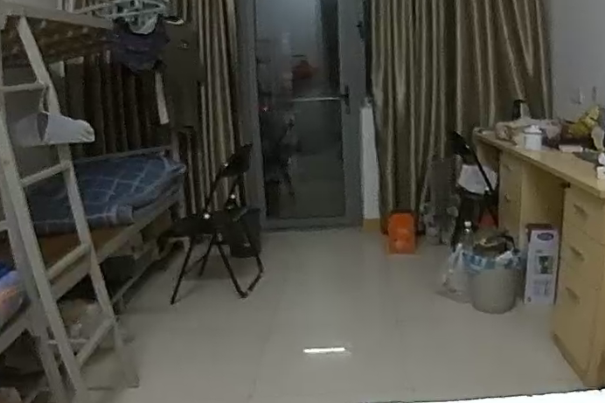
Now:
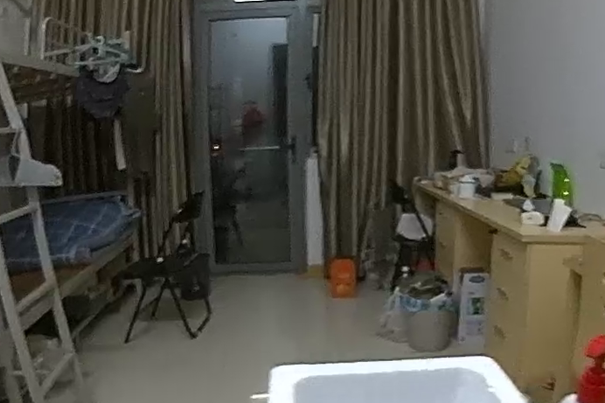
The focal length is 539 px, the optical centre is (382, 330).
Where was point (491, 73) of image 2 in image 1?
[553, 21]
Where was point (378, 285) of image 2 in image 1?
[438, 240]
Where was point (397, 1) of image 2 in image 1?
out of view
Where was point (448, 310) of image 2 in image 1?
[515, 269]
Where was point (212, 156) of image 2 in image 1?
[260, 109]
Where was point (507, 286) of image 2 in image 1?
[582, 245]
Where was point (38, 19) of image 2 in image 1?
out of view
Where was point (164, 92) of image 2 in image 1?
[208, 43]
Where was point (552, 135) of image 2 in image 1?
out of view
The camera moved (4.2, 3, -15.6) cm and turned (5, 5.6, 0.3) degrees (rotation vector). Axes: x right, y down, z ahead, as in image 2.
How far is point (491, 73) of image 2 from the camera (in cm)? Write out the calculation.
Match in image 1: (553, 21)
Lens distortion: too large to triangulate
Depth by eye: about 342.0 cm
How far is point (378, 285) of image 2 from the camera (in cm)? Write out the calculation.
Match in image 1: (438, 240)
Lens distortion: small
Without the rotation = (438, 240) rotated by (-5, -5.6, -0.3) degrees = (384, 288)
Parallax in x = 384 - 378 = 6 px, too small to triangulate
Depth by eye: about 364.7 cm
